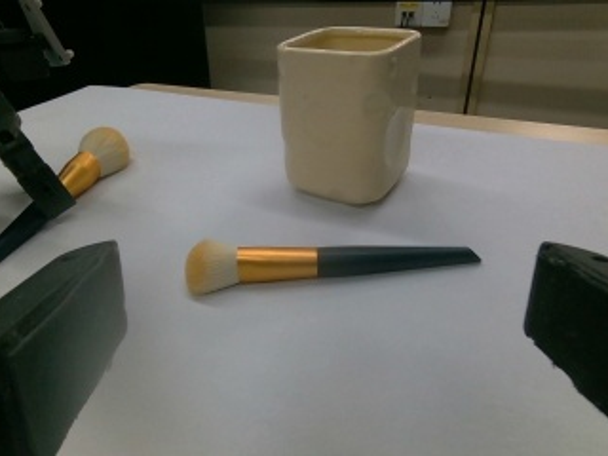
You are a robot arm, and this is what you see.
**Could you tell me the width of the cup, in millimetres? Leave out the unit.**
95

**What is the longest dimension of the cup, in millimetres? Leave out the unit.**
135

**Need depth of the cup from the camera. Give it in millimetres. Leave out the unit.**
246

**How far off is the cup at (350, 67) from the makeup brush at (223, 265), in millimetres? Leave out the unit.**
139

